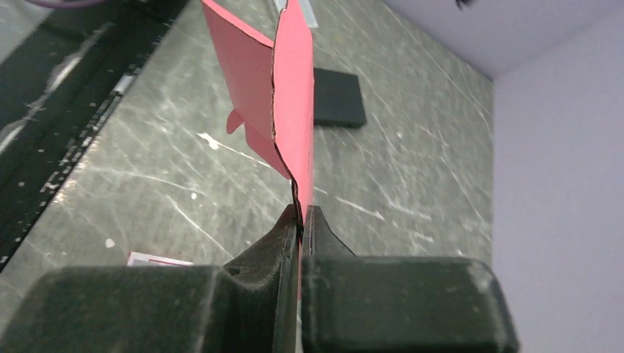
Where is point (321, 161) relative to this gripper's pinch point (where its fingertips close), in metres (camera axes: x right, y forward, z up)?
(0.013, 0.377, 0.041)

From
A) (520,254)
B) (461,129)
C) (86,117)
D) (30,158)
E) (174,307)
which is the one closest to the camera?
(174,307)

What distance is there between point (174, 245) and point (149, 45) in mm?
285

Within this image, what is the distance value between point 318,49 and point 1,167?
1.588ft

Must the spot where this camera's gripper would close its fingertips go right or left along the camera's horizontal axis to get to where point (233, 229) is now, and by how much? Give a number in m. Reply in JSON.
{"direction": "left", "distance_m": 0.107}

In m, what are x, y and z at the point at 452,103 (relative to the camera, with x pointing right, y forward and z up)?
(0.315, 0.742, 0.167)

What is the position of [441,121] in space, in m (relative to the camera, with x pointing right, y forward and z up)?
(0.271, 0.700, 0.117)

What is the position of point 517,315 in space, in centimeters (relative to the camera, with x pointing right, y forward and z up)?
(35.1, 55.5, -24.7)

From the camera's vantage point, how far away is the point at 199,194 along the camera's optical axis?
42.3 centimetres

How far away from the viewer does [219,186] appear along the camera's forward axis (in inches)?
17.27

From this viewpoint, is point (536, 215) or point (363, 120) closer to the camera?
point (363, 120)

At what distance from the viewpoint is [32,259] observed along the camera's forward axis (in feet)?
1.074

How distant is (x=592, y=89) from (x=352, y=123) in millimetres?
488

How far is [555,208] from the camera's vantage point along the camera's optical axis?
579 mm

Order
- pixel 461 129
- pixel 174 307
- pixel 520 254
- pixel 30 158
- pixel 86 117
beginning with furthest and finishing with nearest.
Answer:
1. pixel 461 129
2. pixel 520 254
3. pixel 86 117
4. pixel 30 158
5. pixel 174 307

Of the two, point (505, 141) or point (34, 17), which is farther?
point (505, 141)

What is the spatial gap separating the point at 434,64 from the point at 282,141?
763 mm

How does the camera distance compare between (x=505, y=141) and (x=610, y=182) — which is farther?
(x=505, y=141)

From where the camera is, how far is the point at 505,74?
2.766ft

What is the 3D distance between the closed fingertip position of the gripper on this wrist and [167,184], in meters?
0.320

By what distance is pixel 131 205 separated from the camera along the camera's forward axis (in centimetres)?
38.3

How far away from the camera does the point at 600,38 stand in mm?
653

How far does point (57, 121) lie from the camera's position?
1.222 feet

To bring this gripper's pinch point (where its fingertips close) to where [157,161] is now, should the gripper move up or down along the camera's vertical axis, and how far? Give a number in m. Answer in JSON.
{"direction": "up", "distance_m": 0.036}

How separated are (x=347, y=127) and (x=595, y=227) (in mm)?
435

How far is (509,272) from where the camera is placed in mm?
606

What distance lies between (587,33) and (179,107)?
0.838m
